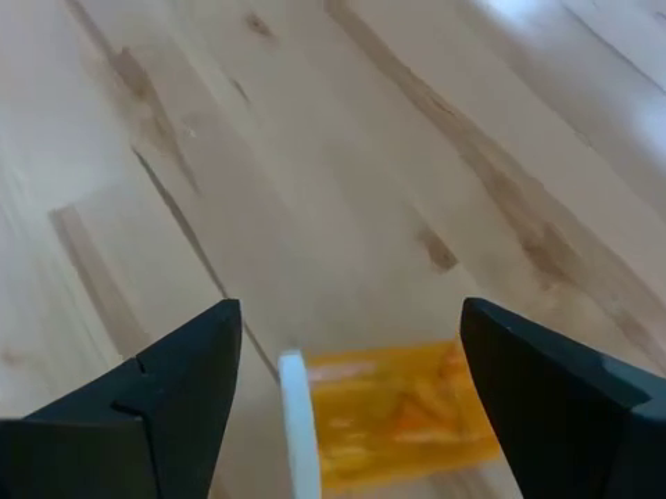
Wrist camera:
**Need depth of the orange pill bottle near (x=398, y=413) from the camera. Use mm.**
163 mm

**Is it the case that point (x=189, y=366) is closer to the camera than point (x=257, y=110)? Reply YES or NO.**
YES

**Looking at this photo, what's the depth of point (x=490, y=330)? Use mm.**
96 mm

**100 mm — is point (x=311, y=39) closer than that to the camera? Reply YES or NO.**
NO

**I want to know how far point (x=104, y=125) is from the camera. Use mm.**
202 mm

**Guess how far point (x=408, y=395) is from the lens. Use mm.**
165 mm

